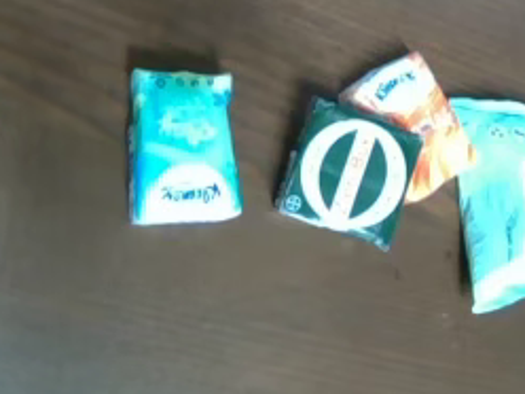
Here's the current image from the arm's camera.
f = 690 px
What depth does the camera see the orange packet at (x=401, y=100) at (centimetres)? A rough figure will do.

Approximately 39 centimetres.

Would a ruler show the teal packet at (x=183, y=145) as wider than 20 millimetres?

Yes.

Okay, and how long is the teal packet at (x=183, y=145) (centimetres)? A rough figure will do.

Approximately 7 centimetres.

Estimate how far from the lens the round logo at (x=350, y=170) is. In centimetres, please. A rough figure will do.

Approximately 36 centimetres.

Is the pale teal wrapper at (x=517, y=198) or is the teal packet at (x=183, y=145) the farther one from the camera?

The pale teal wrapper.

